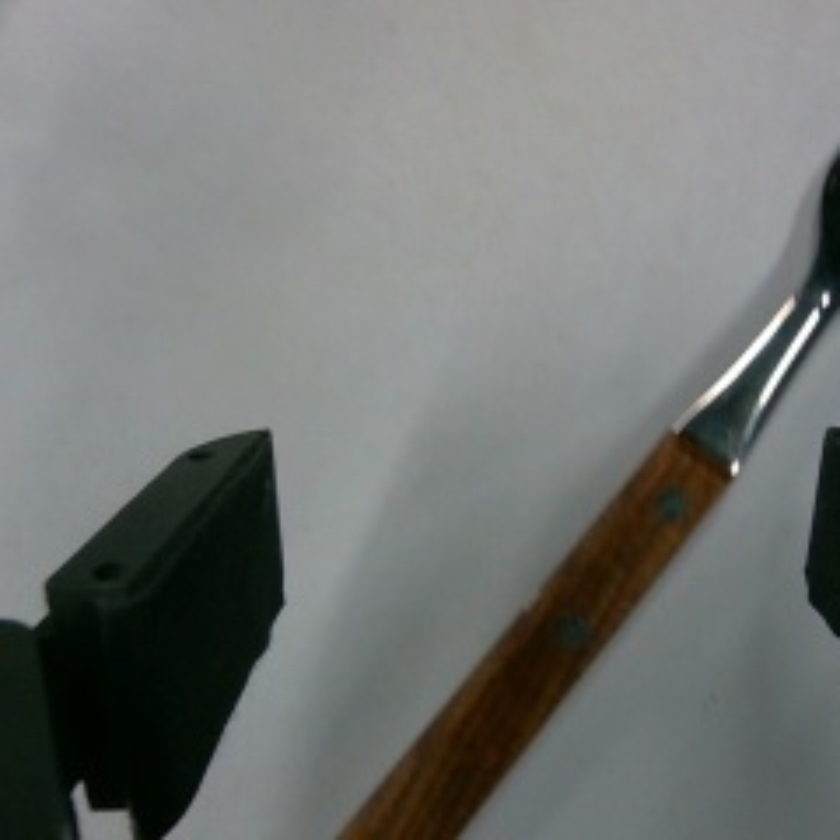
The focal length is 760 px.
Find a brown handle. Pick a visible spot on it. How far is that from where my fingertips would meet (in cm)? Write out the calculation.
Where the fingertips would meet: pixel (550, 471), depth ≈ 11.4 cm
Brown handle: pixel (463, 754), depth ≈ 13.8 cm
Ahead = object depth − fingertip depth = 13.8 − 11.4 = 2.4 cm
Right of the fingertips ≈ -1.4 cm
Down from the fingertips ≈ 5.3 cm
Distance = √(ahead² + right² + down²) = √(2.4² + (-1.4)² + 5.3²) = 6.0 cm
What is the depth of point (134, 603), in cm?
6.4
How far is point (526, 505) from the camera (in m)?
0.139
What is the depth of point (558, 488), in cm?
13.9
